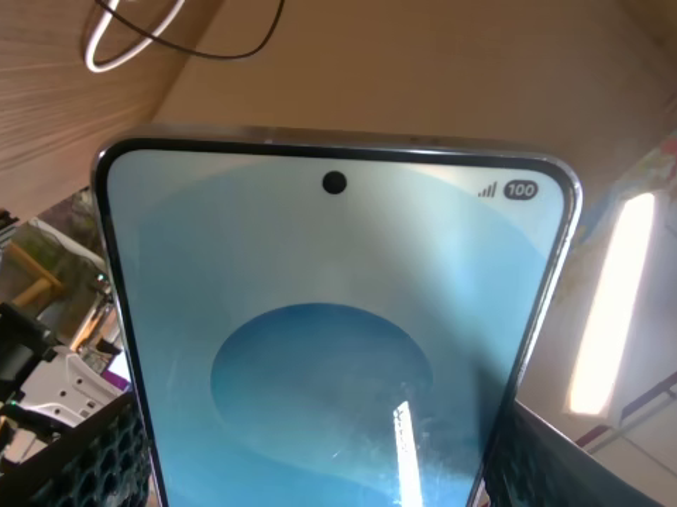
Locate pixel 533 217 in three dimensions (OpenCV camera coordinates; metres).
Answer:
(0.029, -0.005, 0.070)

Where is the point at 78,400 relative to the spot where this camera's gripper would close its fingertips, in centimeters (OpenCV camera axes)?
(-26.2, 11.7, 35.9)

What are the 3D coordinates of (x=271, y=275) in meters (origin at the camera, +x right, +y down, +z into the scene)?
(-0.011, 0.004, 0.073)

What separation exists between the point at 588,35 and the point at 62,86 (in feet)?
2.62

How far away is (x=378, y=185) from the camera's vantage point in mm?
67

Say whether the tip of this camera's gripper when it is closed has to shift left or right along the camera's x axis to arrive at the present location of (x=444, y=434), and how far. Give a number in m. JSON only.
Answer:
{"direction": "right", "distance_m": 0.025}

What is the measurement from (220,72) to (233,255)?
846 millimetres

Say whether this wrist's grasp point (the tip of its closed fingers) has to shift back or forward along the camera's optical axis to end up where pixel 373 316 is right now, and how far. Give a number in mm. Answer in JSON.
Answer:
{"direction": "back", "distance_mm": 18}

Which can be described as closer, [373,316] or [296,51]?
[373,316]

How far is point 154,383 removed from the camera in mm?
83

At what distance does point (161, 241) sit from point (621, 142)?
0.98 meters

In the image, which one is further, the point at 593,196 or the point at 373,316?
the point at 593,196

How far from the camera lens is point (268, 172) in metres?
0.07

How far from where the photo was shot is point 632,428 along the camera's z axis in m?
2.78

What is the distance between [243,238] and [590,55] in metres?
0.91

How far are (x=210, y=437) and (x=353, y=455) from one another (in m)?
0.03

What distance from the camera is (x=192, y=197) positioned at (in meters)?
0.07

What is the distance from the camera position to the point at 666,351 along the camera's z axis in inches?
107.65

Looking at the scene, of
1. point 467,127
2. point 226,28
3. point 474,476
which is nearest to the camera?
point 474,476

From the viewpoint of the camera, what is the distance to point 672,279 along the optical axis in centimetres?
274.8

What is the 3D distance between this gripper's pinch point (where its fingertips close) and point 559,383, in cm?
300.9

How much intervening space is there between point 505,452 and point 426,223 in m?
0.05

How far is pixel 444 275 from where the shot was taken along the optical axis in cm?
7.4

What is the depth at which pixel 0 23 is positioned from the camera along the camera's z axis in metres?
0.33

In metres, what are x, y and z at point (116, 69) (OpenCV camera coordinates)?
(-0.286, -0.237, 0.574)

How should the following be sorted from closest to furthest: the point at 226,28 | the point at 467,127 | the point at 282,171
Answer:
the point at 282,171 < the point at 226,28 < the point at 467,127

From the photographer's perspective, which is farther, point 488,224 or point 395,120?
point 395,120
